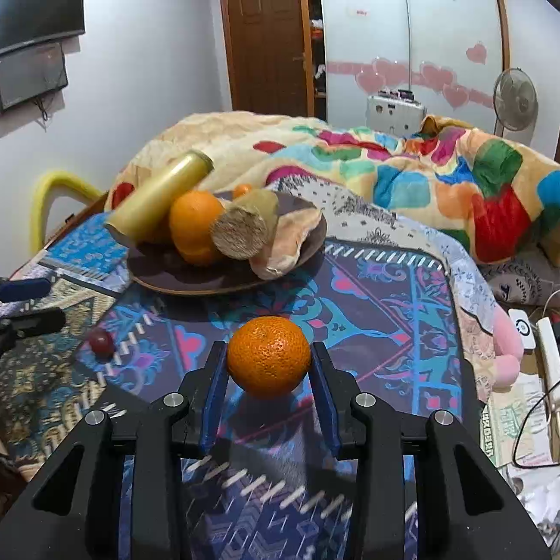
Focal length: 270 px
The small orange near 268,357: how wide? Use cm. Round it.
Somewhere near 4 centimetres.
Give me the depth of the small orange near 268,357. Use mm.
Its depth is about 103 millimetres.
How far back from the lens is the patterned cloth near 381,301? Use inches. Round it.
7 inches.
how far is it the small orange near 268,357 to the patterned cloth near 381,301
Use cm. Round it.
Looks like 12 centimetres.
